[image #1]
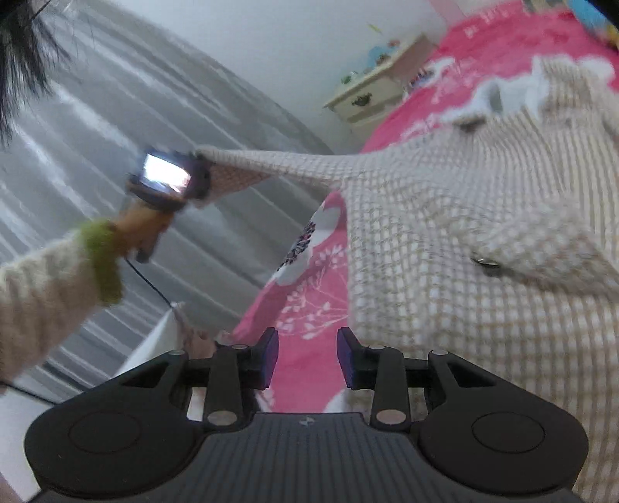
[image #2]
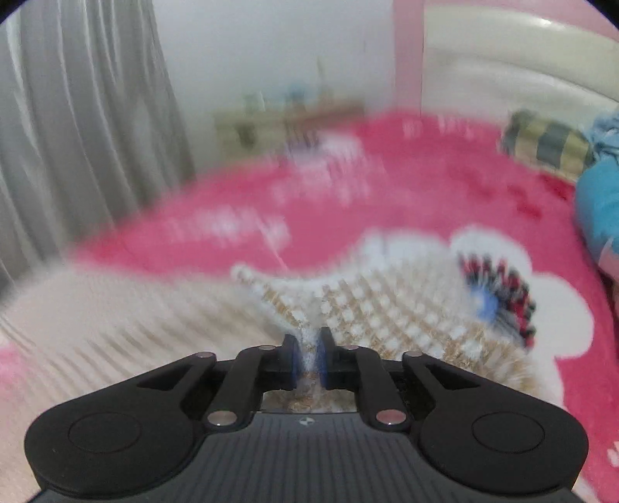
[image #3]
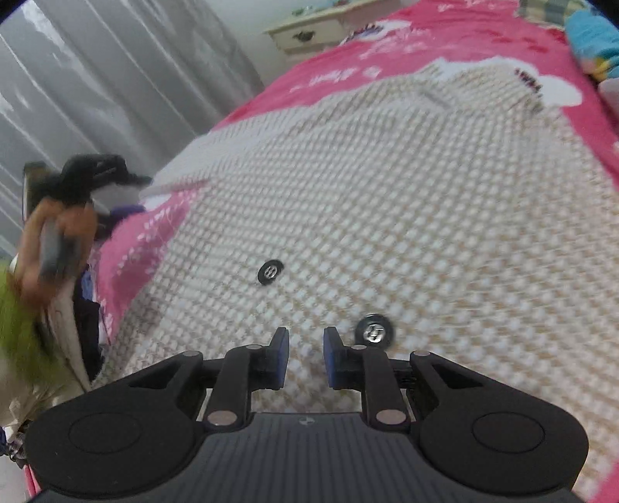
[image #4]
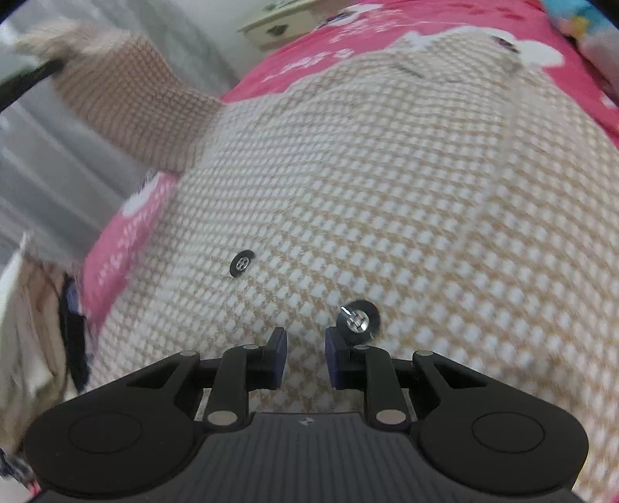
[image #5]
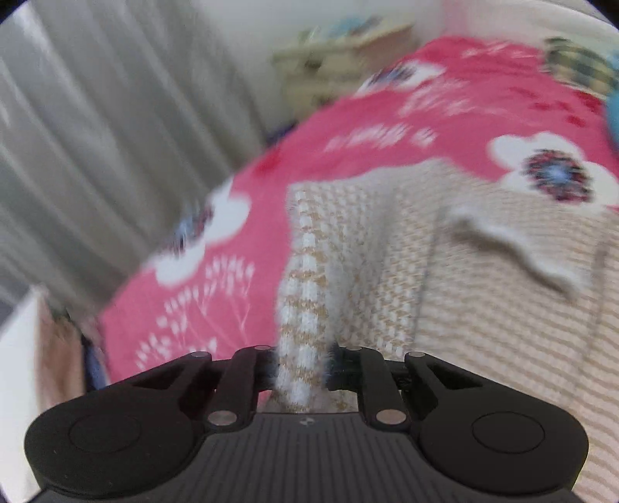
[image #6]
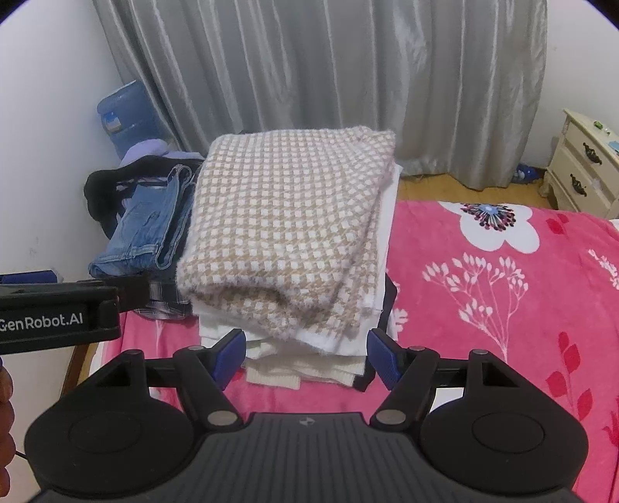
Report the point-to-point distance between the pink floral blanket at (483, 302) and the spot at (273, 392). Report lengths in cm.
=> 37.8 centimetres
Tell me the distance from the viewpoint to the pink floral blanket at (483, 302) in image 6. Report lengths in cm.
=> 44.4 centimetres
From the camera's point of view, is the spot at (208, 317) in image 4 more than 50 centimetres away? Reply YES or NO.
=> NO
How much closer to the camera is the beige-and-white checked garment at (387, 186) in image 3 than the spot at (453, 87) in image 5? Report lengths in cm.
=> 24.5 centimetres
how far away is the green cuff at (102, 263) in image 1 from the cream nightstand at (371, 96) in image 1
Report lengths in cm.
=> 116.9 centimetres
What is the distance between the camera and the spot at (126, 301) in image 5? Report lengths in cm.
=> 39.3 centimetres
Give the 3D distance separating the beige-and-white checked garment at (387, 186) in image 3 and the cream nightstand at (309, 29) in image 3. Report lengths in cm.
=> 108.5 centimetres
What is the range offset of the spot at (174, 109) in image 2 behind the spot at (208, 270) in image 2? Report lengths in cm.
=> 74.9 centimetres
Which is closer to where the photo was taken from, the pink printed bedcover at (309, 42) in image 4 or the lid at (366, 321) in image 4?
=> The lid
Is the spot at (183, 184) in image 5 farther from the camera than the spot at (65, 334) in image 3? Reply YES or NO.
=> YES
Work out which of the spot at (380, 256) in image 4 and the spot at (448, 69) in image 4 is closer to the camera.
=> The spot at (380, 256) in image 4
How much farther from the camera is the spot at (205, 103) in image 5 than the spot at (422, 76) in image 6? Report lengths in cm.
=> 19.6 centimetres
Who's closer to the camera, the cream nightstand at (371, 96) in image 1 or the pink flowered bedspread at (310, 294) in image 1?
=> The pink flowered bedspread
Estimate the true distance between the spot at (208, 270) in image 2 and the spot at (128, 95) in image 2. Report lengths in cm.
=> 107.6 centimetres
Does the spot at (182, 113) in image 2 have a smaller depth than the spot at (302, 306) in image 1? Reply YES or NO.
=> NO
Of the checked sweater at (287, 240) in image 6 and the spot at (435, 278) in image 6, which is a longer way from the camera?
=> The spot at (435, 278) in image 6
